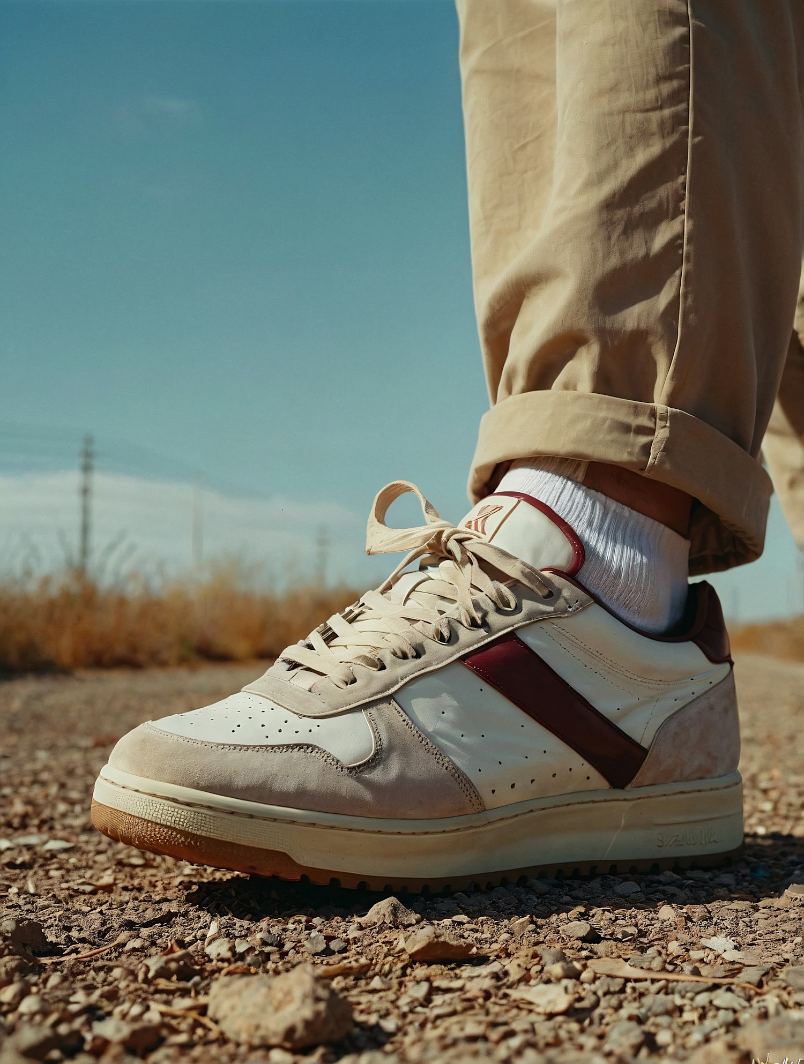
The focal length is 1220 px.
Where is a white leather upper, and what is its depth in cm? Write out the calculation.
Location: (488, 715)
Endpoints: (160, 728), (726, 673)
Size in the image = sqrt((726 - 160)^2 + (728 - 673)^2) = 569 px
Actual size: about 25.7 cm
Depth = focal length * actual size / size in the image = 1220 * 25.7 / 569 = 55.1 cm
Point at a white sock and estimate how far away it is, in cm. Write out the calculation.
Location: (615, 546)
Endpoints: (521, 461), (680, 612)
Size in the image = sqrt((680 - 521)^2 + (612 - 461)^2) = 219 px
Actual size: about 10.4 cm
Depth = focal length * actual size / size in the image = 1220 * 10.4 / 219 = 57.9 cm
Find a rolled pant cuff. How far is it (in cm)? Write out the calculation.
Location: (643, 455)
Endpoints: (490, 410), (767, 508)
Size in the image = sqrt((767 - 490)^2 + (508 - 410)^2) = 294 px
Actual size: about 13.7 cm
Depth = focal length * actual size / size in the image = 1220 * 13.7 / 294 = 56.9 cm
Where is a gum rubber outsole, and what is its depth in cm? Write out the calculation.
Location: (294, 874)
Endpoints: (91, 821), (730, 863)
Size in the image = sqrt((730 - 91)^2 + (863 - 821)^2) = 640 px
Actual size: about 27.0 cm
Depth = focal length * actual size / size in the image = 1220 * 27.0 / 640 = 51.5 cm
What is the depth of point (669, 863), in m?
0.59
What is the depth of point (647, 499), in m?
0.58
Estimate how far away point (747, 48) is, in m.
0.56
